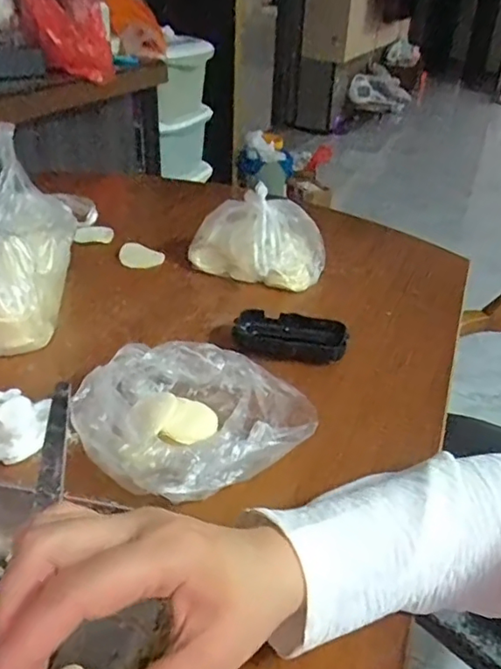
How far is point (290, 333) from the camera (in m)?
0.55
